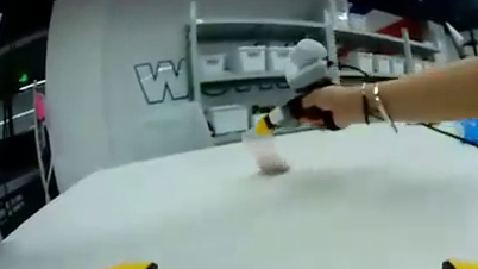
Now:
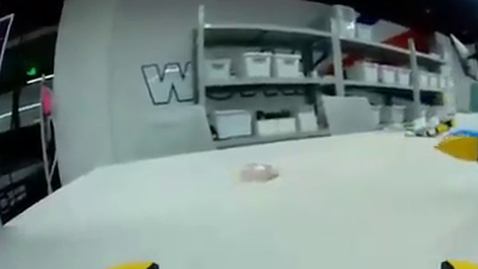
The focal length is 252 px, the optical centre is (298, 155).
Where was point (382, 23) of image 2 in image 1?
[375, 12]
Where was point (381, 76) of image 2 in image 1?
[376, 66]
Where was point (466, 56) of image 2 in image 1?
[462, 43]
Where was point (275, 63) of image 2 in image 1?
[269, 57]
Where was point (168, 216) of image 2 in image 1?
[173, 221]
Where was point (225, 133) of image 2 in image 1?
[222, 129]
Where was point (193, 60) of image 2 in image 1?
[186, 56]
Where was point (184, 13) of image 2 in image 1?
[176, 10]
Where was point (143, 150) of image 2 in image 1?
[140, 150]
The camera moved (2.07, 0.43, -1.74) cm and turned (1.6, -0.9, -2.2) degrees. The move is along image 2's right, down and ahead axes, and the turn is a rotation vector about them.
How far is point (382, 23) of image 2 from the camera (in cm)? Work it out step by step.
Match in image 1: (375, 12)
Lens distortion: too large to triangulate
Depth by eye: about 393.4 cm
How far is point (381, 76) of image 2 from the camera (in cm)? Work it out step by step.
Match in image 1: (376, 66)
Lens distortion: too large to triangulate
Depth by eye: about 312.5 cm
